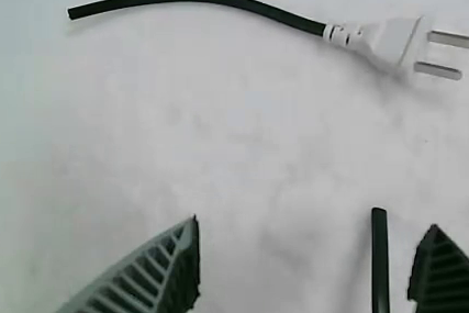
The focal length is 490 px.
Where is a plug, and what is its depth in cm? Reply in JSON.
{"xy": [394, 44], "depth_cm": 18.2}
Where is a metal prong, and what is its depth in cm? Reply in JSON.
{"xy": [423, 67], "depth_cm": 18.0}
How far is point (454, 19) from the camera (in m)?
0.190
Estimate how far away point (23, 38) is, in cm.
26.1
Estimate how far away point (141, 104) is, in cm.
22.2
